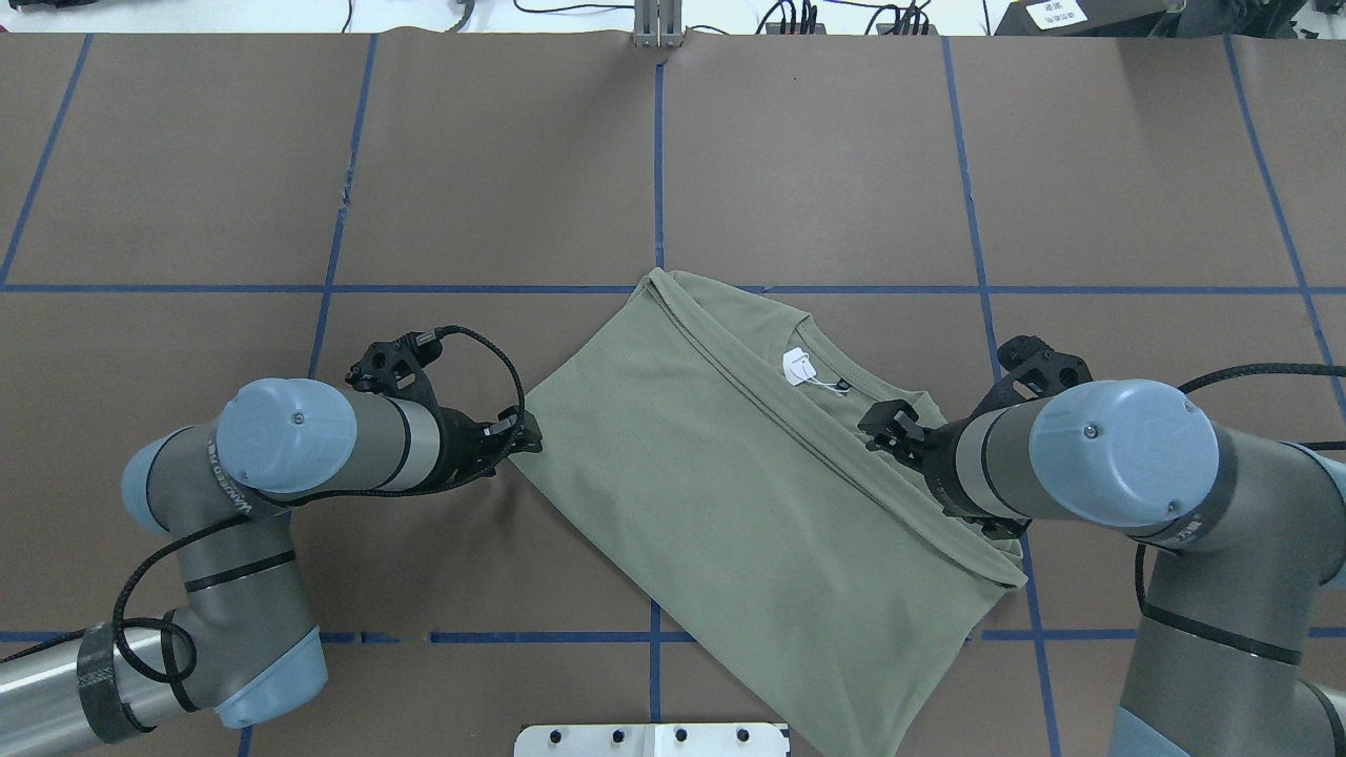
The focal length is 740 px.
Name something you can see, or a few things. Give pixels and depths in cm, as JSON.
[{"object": "black labelled box", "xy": [1044, 18], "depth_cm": 110.0}, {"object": "aluminium frame post", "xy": [657, 23], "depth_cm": 99.1}]
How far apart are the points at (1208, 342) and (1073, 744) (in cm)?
50.1
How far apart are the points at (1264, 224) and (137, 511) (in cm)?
125.0
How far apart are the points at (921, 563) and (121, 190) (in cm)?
107.1
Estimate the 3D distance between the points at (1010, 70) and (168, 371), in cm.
114.8
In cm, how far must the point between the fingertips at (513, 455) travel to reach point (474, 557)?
11.6
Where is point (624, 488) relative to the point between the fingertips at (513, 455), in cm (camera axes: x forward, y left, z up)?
0.3, -11.9, -3.6
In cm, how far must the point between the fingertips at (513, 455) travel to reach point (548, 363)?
12.6
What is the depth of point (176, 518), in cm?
52.5
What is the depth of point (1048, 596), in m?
0.777
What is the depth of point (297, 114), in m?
0.983
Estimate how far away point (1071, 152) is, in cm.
97.8
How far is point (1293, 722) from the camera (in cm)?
38.6
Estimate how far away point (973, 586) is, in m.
0.766
